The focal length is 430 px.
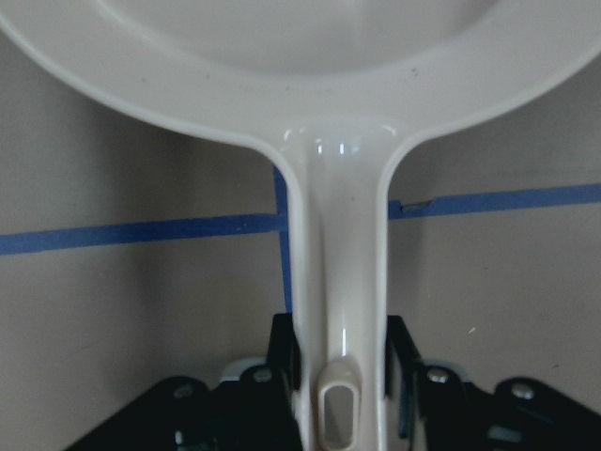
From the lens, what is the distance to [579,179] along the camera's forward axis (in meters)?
0.21

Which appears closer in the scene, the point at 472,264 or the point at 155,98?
the point at 155,98

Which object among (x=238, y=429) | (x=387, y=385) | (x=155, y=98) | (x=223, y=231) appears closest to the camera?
(x=238, y=429)

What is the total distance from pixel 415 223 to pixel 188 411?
14.3 cm

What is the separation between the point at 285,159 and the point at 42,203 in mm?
117

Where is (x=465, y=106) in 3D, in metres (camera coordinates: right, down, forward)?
(0.054, -0.040, 0.147)

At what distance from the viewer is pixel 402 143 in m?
0.15

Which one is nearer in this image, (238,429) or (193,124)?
(238,429)

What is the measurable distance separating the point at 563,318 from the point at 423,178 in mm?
115

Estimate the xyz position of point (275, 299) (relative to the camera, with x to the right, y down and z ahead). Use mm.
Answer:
(-14, 37, 216)

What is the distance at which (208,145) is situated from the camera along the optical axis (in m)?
0.19

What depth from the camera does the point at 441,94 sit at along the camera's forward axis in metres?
0.15

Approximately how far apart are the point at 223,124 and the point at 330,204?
0.05 meters

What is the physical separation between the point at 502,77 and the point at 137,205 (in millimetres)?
155

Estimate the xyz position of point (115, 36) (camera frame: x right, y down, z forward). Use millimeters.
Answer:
(-70, -70, 161)

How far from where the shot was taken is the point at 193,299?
21.2 cm

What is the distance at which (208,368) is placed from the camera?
8.93 inches

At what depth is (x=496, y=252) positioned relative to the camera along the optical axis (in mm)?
216

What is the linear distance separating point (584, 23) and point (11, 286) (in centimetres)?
25.3

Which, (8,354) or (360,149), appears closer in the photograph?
(360,149)

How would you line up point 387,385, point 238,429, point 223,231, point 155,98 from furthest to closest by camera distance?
1. point 223,231
2. point 155,98
3. point 387,385
4. point 238,429

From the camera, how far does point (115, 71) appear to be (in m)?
0.16

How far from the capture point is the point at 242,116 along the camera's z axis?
0.518 ft
